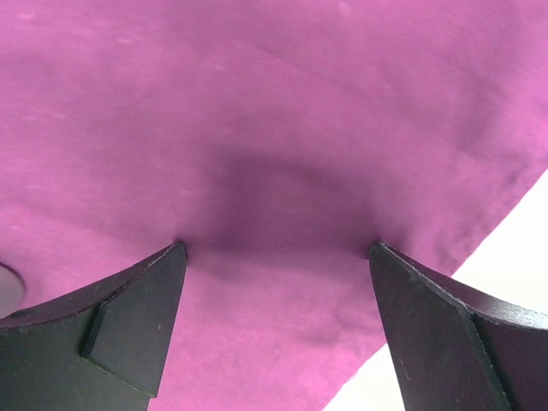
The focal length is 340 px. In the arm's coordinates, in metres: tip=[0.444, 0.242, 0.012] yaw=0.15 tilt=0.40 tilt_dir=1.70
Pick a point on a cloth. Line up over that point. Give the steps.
Cloth: pixel (276, 134)
Going straight down, the gripper lands at: (277, 251)
Offset right in the image ≈ 0.000 m
Offset up in the image ≈ 0.053 m
Image right, in the arm's axes = (cos(yaw), sin(yaw)) = (cos(0.15), sin(0.15)) = (0.989, 0.149)
Image up, in the arm's axes = (-sin(yaw), cos(yaw)) = (-0.149, 0.989)
Move = offset right × image right + offset up × image up = 0.000 × (0.989, 0.149) + 0.053 × (-0.149, 0.989) = (-0.008, 0.052) m
Goal = tip + move = (0.444, 0.242) + (-0.008, 0.052) = (0.436, 0.294) m
Length of the move = √((-0.008)² + 0.052²) = 0.053 m
Lined up already (within 0.02 m)? 0.053 ≥ 0.02, so no
